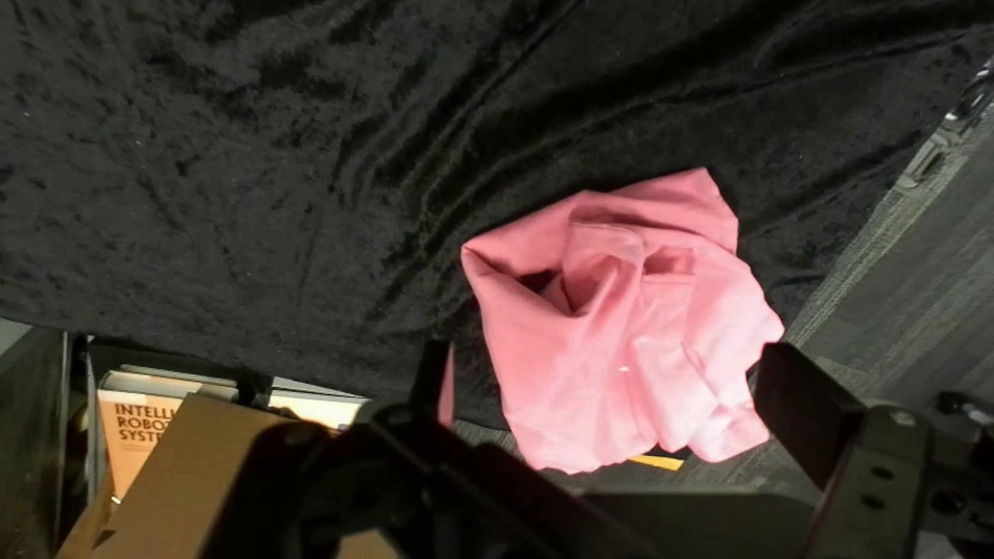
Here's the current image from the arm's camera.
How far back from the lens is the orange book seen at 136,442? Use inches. 34.5
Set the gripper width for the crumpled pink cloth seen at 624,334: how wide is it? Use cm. 16.8
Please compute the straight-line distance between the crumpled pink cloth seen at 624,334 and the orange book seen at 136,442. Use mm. 872
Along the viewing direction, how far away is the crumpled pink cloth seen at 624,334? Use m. 0.314
